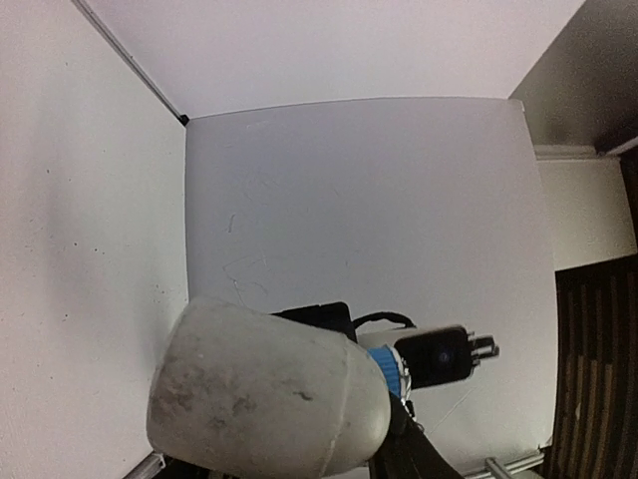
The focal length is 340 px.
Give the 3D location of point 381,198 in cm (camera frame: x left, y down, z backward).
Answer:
(-17.3, -8.7, -81.4)

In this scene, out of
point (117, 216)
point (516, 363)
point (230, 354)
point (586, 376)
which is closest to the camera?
point (230, 354)

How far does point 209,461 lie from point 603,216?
6.282 ft

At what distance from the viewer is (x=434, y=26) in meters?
0.568

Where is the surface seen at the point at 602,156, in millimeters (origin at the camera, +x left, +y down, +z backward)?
(-1525, -404, -1282)

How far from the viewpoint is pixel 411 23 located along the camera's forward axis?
0.562 meters

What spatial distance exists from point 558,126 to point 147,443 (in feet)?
5.730

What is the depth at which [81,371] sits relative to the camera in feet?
1.152

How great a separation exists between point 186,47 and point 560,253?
1.622 metres

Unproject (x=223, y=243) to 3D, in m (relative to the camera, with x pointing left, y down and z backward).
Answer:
(0.212, 0.025, -0.813)

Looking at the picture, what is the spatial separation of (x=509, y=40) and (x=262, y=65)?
56.2cm

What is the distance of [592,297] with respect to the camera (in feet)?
5.267

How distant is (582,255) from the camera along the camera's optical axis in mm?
1253

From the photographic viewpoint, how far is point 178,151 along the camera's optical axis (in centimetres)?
77.9

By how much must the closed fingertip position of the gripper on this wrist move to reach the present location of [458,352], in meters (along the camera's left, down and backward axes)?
(-0.091, 0.022, -0.095)

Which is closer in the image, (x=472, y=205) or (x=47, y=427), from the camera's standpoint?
(x=47, y=427)

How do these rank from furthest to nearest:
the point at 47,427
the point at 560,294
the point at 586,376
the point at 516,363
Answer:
1. the point at 560,294
2. the point at 586,376
3. the point at 516,363
4. the point at 47,427

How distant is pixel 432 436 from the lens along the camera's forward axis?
0.715 meters

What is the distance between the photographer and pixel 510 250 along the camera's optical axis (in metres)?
0.771

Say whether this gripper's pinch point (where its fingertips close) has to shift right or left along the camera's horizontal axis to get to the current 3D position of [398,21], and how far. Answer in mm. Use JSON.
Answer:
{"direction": "right", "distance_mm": 170}

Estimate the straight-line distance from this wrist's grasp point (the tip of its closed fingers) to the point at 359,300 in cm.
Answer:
70.6

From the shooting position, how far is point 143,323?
539mm

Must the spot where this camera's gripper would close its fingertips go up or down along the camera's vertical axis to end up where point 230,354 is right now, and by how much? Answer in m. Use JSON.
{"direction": "up", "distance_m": 0.028}

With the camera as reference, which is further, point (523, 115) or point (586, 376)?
point (586, 376)

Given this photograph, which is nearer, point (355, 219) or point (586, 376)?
point (355, 219)

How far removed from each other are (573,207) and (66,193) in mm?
1820

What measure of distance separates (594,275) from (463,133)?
1.669m
